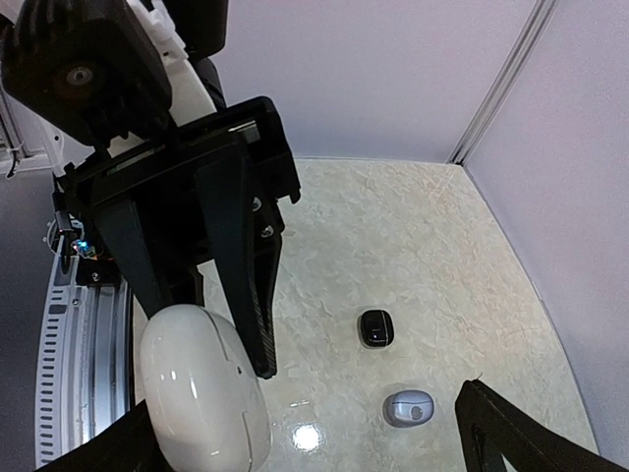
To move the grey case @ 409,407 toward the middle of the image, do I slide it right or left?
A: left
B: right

A

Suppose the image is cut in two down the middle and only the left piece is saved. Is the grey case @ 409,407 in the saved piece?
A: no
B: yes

A

